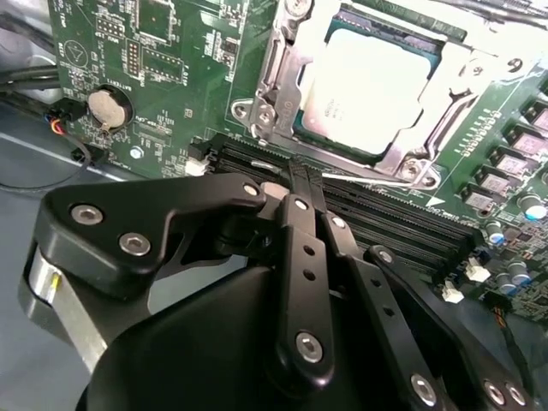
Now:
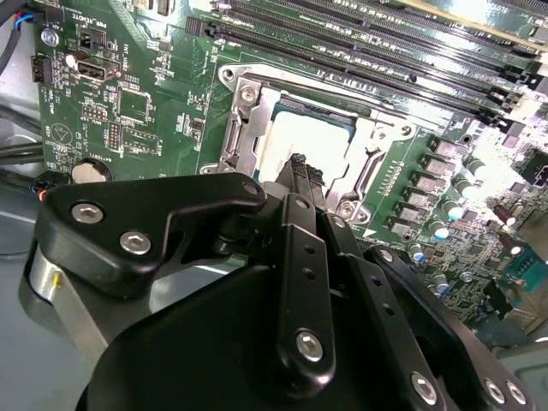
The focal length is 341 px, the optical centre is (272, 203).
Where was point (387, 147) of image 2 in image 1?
[481, 89]
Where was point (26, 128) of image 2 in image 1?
[42, 46]
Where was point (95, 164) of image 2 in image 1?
[113, 93]
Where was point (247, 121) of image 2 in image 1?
[292, 42]
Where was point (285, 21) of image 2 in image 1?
out of view
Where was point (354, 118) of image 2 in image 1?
[441, 44]
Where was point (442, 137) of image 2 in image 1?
out of view
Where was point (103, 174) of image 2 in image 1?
[121, 105]
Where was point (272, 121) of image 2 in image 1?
[326, 43]
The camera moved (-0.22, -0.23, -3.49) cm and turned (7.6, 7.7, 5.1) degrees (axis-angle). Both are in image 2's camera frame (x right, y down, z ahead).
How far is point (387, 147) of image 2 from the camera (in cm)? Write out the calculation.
Same point in image 1: (481, 89)
Lens distortion: small
With the camera's turn undone = (481, 89) rotated by (-7.6, -7.7, -5.1) degrees = (409, 129)
Shift in x = 409 - 387 = 22 px
Pixels from centre = 409 - 272 = 137 px
Depth = (focal length * move right - pixels from centre * move ahead) / shift = (341 * (-0.22) - 137 * (-3.49)) / 22 = (-75.02 - (-478.13)) / 22 = 403.11 / 22 = 18.3 cm
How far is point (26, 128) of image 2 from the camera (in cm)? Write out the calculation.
Same point in image 1: (42, 46)
Lens distortion: small
With the camera's turn undone = (42, 46) rotated by (-7.6, -7.7, -5.1) degrees = (-30, 108)
Shift in x = -30 - 26 = -56 px
Pixels from centre = -30 - 272 = -302 px
Depth = (focal length * move right - pixels from centre * move ahead) / shift = (341 * (-0.22) - (-302) * (-3.49)) / (-56) = (-75.02 - 1053.98) / (-56) = -1129 / (-56) = 20.2 cm
